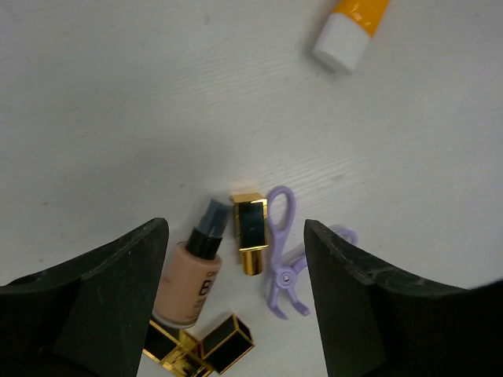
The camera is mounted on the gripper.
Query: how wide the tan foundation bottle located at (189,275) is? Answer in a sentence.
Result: I'd estimate 34mm.
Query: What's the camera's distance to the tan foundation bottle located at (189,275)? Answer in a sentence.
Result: It's 210mm away.
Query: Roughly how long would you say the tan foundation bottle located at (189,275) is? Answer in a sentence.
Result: It's 95mm long.
